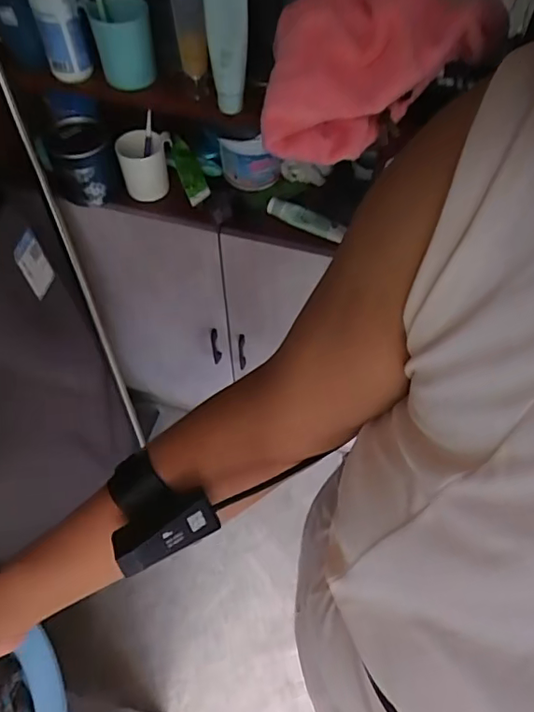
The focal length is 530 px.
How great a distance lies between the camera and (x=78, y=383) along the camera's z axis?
1.466m

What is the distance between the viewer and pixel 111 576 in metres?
0.410

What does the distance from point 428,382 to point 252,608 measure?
117.5 cm

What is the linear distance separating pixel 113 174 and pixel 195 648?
103.2 centimetres

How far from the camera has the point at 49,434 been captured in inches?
58.60

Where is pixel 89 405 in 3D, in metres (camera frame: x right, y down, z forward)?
(-0.501, 0.139, 1.507)

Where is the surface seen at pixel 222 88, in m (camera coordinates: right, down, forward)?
(-0.061, -0.370, 0.748)

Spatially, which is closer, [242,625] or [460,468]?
[460,468]

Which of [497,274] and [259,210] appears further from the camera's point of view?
[259,210]

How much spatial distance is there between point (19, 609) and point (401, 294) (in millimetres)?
342

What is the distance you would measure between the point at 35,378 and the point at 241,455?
1165 mm

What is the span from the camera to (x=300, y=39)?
0.641 meters

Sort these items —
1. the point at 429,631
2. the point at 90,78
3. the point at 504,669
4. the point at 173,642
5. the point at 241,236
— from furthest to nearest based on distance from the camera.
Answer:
the point at 173,642
the point at 241,236
the point at 90,78
the point at 429,631
the point at 504,669

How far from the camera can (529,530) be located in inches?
9.05

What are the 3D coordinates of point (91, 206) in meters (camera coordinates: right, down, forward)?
(-0.314, -0.268, 0.966)

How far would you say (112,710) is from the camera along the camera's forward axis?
110.4 centimetres

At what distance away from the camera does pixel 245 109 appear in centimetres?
79.9

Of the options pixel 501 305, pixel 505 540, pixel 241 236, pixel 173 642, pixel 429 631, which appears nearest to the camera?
pixel 501 305

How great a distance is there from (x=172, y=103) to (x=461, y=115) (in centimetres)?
64.8

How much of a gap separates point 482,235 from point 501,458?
97mm

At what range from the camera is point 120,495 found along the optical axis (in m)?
0.393

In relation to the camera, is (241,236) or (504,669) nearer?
(504,669)

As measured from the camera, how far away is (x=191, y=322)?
1142mm
